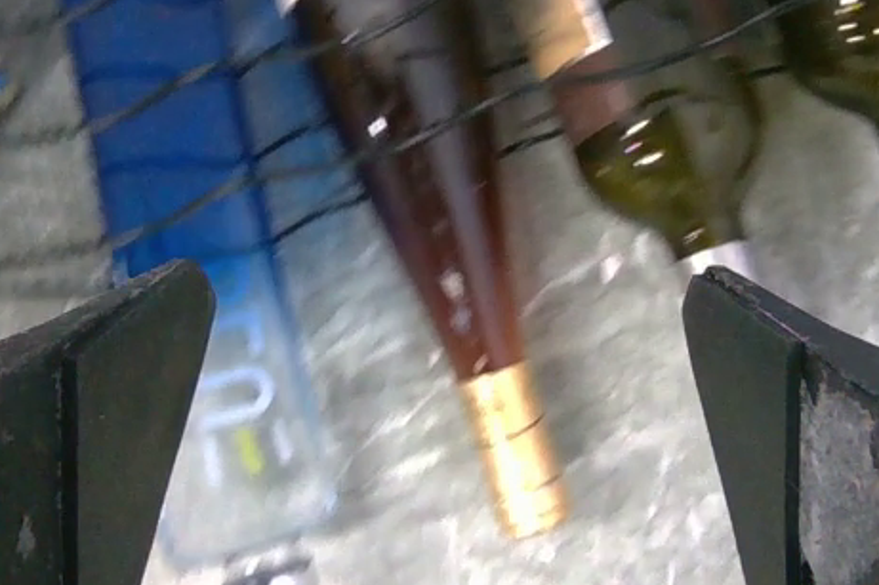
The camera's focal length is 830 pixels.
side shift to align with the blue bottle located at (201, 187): Left 0.10 m.
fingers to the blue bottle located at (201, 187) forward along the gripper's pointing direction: 0.12 m.
